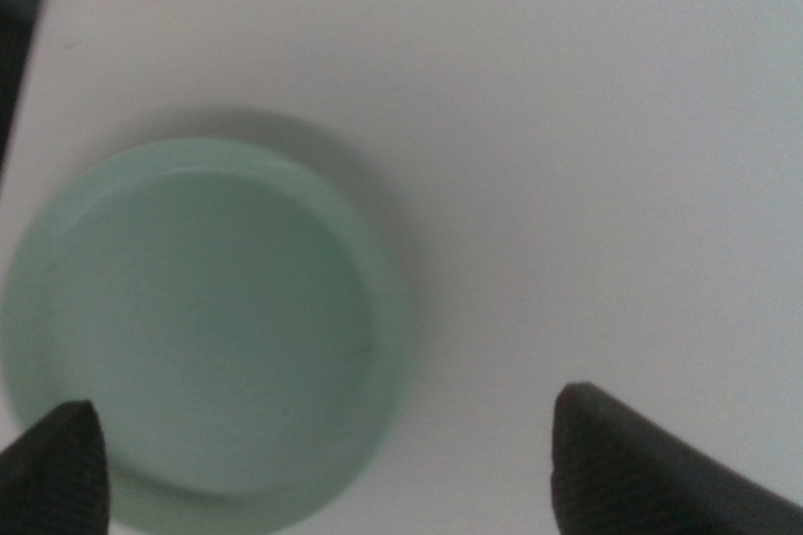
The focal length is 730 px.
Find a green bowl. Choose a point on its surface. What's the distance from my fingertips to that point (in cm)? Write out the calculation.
Where the fingertips would meet: at (341, 440), depth: about 11.9 cm
Green bowl: at (204, 308), depth: about 34.7 cm
Forward = object depth - fingertip depth = 34.7 - 11.9 = 22.8 cm
Right of the fingertips: about -5.8 cm
Down from the fingertips: about -0.8 cm
Total distance = sqrt(forward^2 + right^2 + down^2) = sqrt(22.8^2 + (-5.8)^2 + (-0.8)^2) = 23.5 cm
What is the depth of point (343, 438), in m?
0.342
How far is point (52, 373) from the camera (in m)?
0.344
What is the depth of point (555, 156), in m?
0.351
